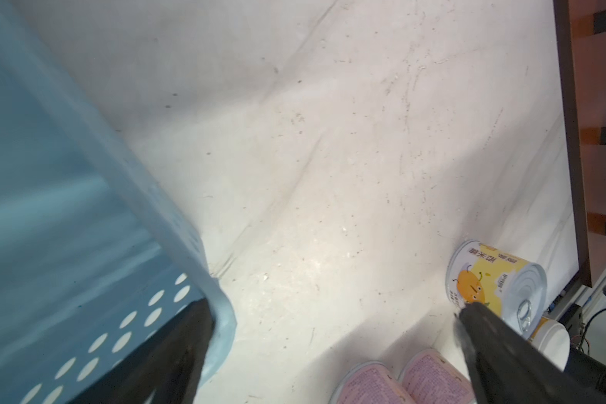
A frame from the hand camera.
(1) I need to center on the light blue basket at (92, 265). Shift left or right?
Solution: left
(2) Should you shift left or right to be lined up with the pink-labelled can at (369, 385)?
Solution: right
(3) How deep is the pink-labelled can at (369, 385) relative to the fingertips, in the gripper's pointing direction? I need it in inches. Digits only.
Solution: 2.3
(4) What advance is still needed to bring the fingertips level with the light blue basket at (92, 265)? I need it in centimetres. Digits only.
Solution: 4.2
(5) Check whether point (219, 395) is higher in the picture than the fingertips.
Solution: no
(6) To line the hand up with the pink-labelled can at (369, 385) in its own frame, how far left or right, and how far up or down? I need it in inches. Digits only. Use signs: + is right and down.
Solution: (1.0, 6.6)
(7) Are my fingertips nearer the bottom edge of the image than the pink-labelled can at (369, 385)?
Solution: no
